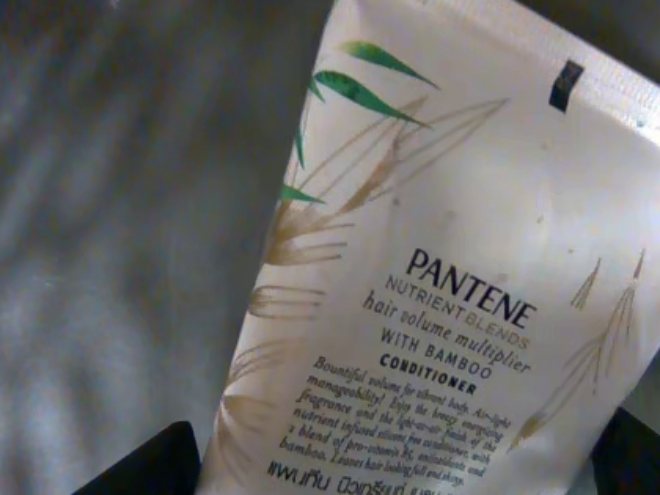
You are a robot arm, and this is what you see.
### How should the TCP move, along its own three axes, to reach the tube near column 519, row 198?
right: 0.020 m / up: 0.049 m / back: 0.000 m

